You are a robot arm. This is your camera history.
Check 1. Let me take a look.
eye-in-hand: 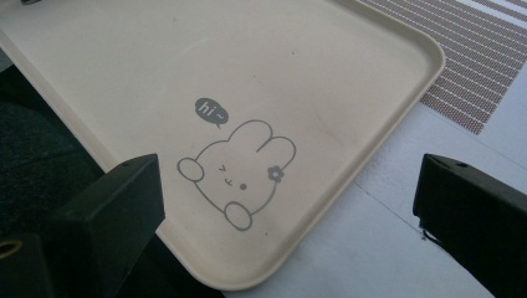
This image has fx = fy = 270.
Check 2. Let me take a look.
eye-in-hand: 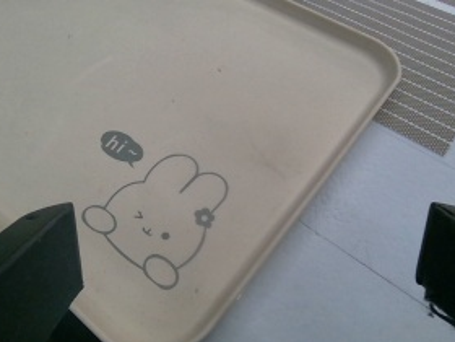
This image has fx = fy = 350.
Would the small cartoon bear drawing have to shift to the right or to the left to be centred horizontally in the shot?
Right
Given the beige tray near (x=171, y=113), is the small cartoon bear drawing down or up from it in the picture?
Down
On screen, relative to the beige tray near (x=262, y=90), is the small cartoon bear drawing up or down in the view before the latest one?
Down
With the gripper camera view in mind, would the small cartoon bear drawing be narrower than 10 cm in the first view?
Yes
